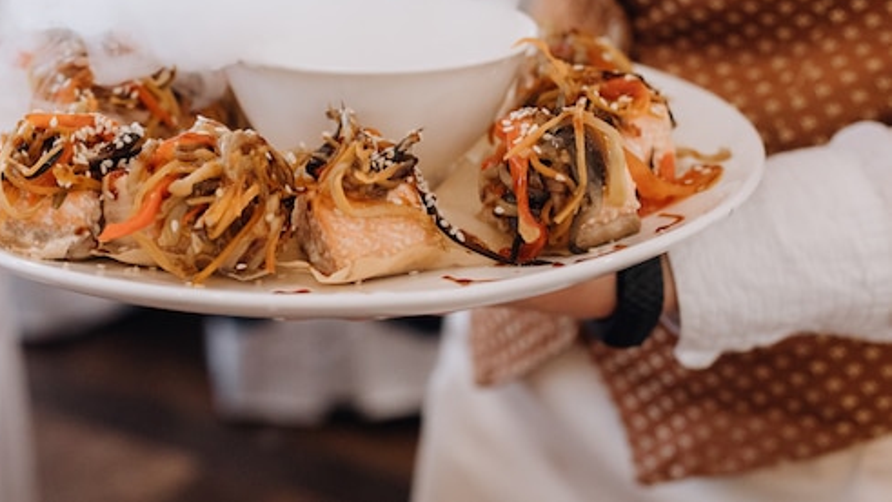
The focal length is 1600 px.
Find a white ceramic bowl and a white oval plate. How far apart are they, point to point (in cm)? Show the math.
White ceramic bowl: at (391, 79), depth ≈ 65.1 cm
White oval plate: at (298, 288), depth ≈ 60.7 cm
Offset in the image plane ≈ 8.8 cm
Depth offset = 65.1 − 60.7 = 4.4 cm
Total distance = √(offset in the image plane² + depth offset²) = √(8.8² + 4.4²) = 9.8 cm
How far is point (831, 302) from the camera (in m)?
0.696
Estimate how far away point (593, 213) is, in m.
0.635
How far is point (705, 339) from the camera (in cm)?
71.8
